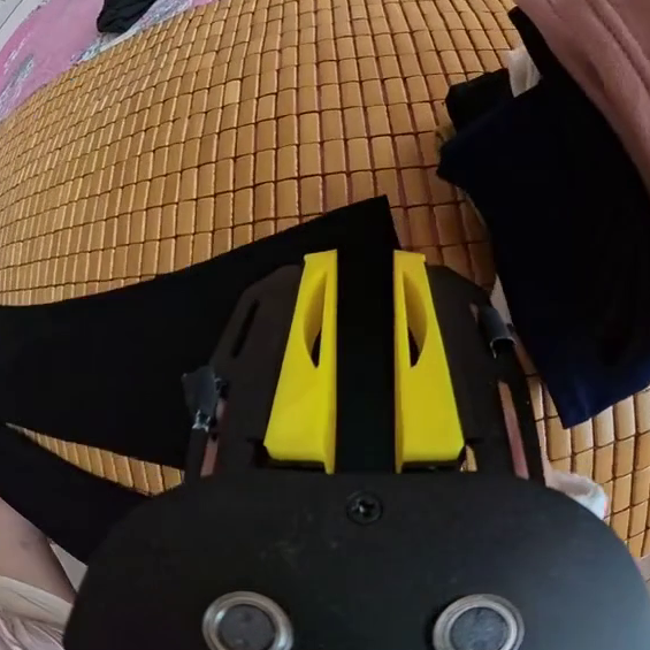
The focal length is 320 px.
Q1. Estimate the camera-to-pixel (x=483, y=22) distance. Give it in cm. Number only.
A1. 25.0

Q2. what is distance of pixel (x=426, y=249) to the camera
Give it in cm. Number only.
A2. 26.0

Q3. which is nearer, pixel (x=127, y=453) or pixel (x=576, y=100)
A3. pixel (x=576, y=100)

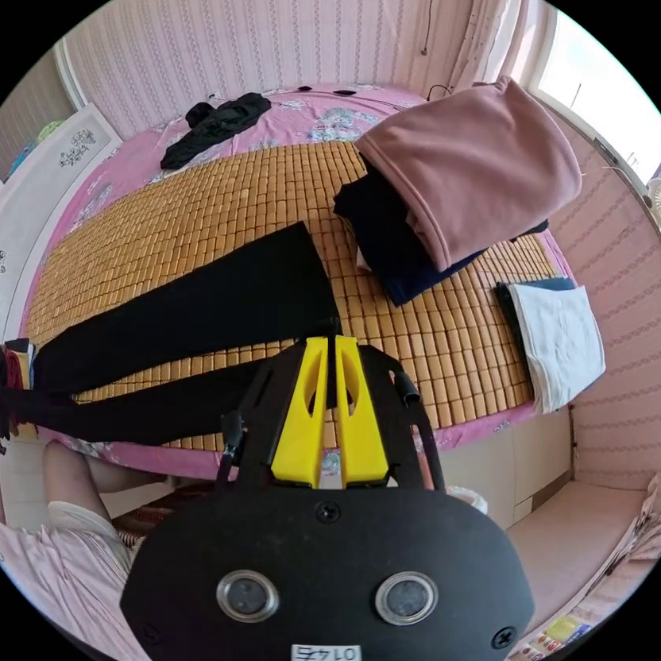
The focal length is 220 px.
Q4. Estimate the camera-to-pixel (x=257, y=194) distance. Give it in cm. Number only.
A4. 49.6

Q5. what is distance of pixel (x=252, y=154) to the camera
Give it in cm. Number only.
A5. 57.3

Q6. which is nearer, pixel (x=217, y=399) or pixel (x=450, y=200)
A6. pixel (x=450, y=200)

